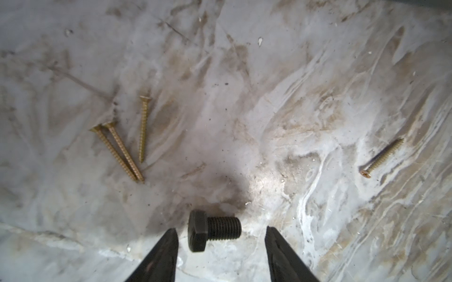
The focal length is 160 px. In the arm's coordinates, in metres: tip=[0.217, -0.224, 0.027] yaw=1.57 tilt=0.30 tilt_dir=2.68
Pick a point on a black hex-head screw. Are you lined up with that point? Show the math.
Black hex-head screw: pixel (206, 228)
Spot straight below the gripper: (219, 229)
Gap right in the image ≈ -0.009 m
Gap up in the image ≈ 0.006 m
Image right, in the arm's axes = (cos(yaw), sin(yaw)) = (cos(1.57), sin(1.57)) = (0.001, 1.000)
Image up, in the arm's axes = (-sin(yaw), cos(yaw)) = (-1.000, 0.001)
Move = gap right × image right + gap up × image up = -0.009 × (0.001, 1.000) + 0.006 × (-1.000, 0.001) = (-0.006, -0.009) m
Goal = tip + move = (0.217, -0.224) + (-0.006, -0.009) = (0.211, -0.233) m
Length of the move = √((-0.006)² + (-0.009)²) = 0.011 m
Lined up (within 0.02 m)? 0.011 < 0.02, so yes
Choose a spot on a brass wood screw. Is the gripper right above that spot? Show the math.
Brass wood screw: pixel (394, 146)
Spot straight below the gripper: (219, 229)
Gap right in the image ≈ 0.135 m
Gap up in the image ≈ 0.045 m
Image right, in the arm's axes = (cos(yaw), sin(yaw)) = (cos(1.57), sin(1.57)) = (0.001, 1.000)
Image up, in the arm's axes = (-sin(yaw), cos(yaw)) = (-1.000, 0.001)
Move = gap right × image right + gap up × image up = 0.135 × (0.001, 1.000) + 0.045 × (-1.000, 0.001) = (-0.045, 0.135) m
Goal = tip + move = (0.217, -0.224) + (-0.045, 0.135) = (0.172, -0.089) m
Length of the move = √((-0.045)² + 0.135²) = 0.142 m
Lined up (within 0.02 m)? 0.142 ≥ 0.02, so no
